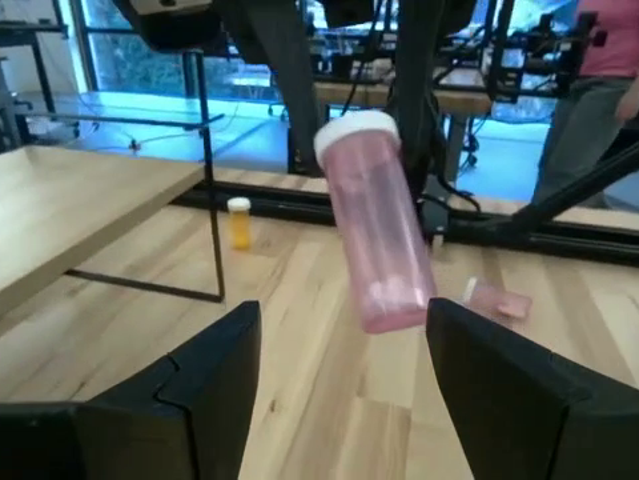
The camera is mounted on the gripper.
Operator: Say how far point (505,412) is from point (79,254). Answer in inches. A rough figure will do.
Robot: 10 in
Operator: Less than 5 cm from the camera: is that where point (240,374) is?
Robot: no
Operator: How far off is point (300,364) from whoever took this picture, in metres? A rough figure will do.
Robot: 0.37 m
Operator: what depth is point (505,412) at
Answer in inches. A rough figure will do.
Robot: 3 in
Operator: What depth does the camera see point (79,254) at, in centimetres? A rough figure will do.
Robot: 25 cm
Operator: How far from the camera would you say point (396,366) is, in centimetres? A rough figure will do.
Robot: 37 cm
